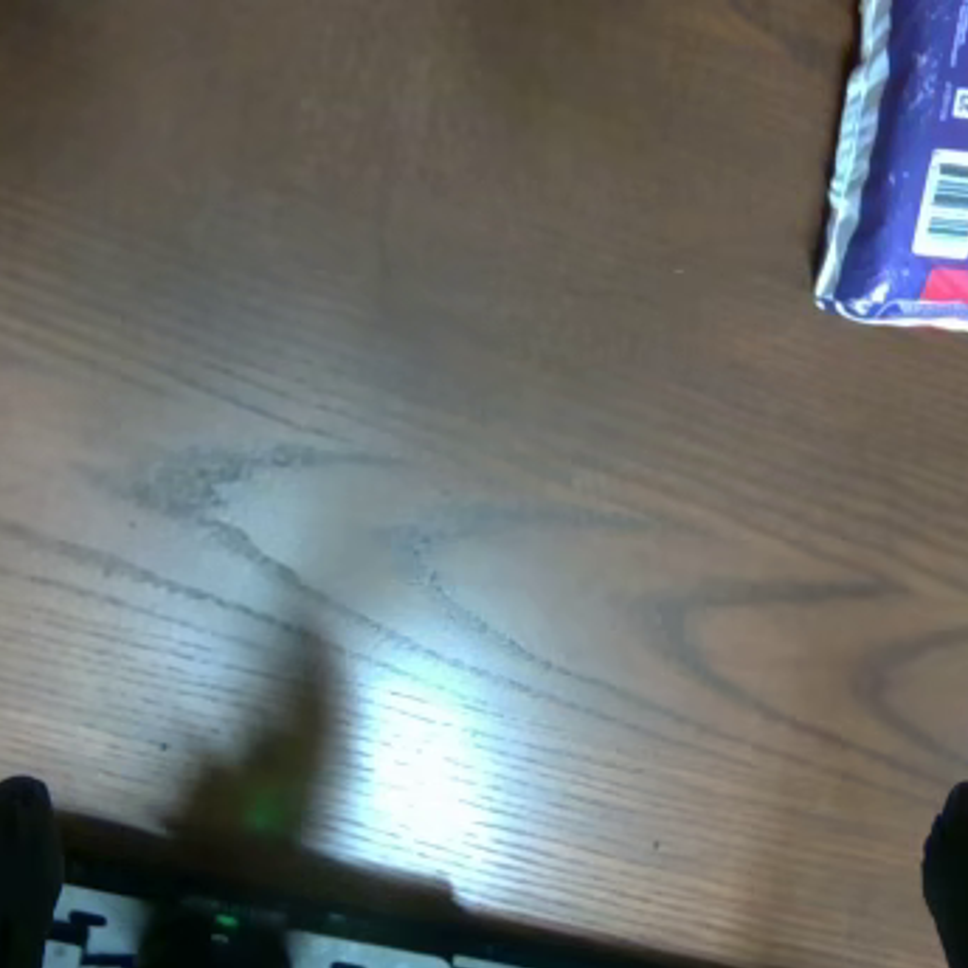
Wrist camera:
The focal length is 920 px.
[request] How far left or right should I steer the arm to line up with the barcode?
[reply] That's 15.3 cm right.
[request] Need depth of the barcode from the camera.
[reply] The camera is 29.1 cm from the barcode.
